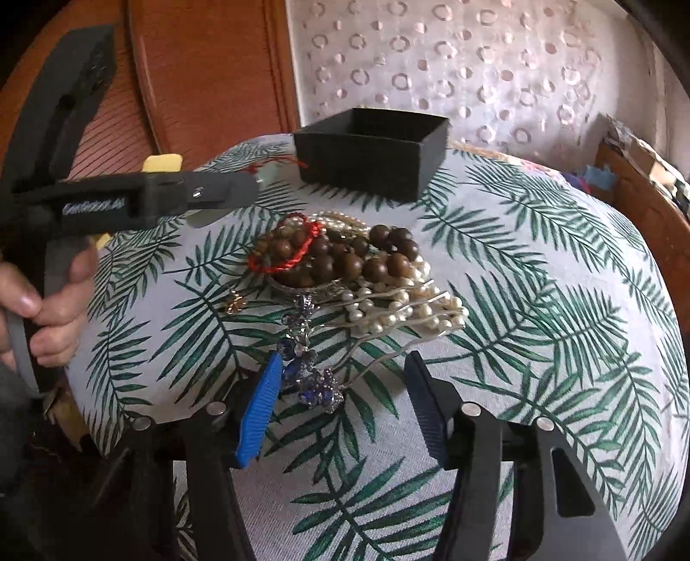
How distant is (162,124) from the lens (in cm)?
59.9

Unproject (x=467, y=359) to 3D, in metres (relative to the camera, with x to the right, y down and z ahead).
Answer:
(0.064, 0.035, 0.124)

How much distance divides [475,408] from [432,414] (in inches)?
0.59

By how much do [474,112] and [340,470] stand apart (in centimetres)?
213.8

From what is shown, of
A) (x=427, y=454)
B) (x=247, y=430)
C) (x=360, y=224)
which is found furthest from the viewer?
(x=360, y=224)

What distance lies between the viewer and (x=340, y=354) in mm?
134

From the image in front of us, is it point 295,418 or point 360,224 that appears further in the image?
point 360,224

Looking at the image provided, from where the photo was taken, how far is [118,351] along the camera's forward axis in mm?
142

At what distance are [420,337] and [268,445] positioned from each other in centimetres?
9.4

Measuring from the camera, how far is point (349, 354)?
0.133m

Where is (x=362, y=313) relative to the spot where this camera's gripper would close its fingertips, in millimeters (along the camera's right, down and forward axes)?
(9, -25, 13)

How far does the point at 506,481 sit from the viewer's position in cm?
7.9

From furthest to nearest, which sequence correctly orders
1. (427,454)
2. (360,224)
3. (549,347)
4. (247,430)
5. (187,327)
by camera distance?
(360,224), (187,327), (549,347), (427,454), (247,430)

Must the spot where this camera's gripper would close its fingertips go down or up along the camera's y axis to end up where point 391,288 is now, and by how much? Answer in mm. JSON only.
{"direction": "up", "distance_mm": 38}

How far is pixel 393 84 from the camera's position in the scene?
1521 mm

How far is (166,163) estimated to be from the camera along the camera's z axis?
0.483 m

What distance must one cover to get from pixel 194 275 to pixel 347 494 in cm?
18.2

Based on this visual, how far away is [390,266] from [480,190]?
171mm

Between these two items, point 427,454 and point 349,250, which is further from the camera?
point 349,250

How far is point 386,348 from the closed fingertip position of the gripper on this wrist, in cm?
2.2

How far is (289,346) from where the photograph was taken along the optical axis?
13.1 cm

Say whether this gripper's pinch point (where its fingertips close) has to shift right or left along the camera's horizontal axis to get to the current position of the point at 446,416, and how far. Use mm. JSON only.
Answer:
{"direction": "right", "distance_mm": 32}

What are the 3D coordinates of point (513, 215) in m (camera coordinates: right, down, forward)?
(0.157, -0.070, 0.202)

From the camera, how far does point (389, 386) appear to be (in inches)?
4.73

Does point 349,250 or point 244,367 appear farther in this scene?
point 349,250

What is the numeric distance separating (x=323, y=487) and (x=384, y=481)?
0.026 metres

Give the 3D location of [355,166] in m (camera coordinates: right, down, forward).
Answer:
(0.011, -0.110, 0.217)
